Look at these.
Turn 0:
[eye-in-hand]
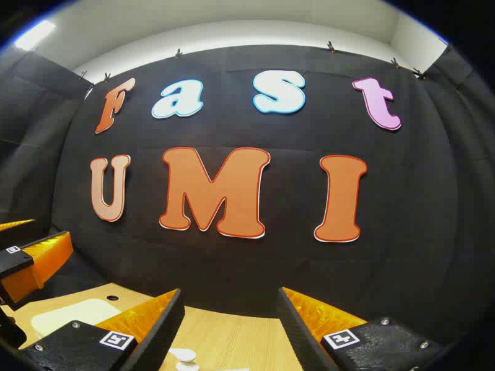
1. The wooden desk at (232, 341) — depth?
approximately 42.5 cm
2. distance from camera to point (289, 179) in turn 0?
approximately 58.4 cm
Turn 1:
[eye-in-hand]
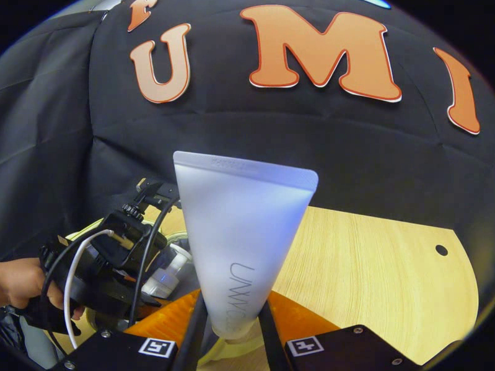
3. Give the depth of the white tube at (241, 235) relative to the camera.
approximately 6.7 cm
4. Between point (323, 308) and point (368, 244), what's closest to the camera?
point (323, 308)
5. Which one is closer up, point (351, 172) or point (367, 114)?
point (367, 114)
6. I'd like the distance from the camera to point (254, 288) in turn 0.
approximately 57.1 cm
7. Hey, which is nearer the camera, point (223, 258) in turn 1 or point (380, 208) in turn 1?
point (223, 258) in turn 1
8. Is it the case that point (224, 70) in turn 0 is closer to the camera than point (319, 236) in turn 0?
no
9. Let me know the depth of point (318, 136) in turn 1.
approximately 45.4 cm
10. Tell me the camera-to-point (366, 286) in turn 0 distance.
approximately 51.2 cm
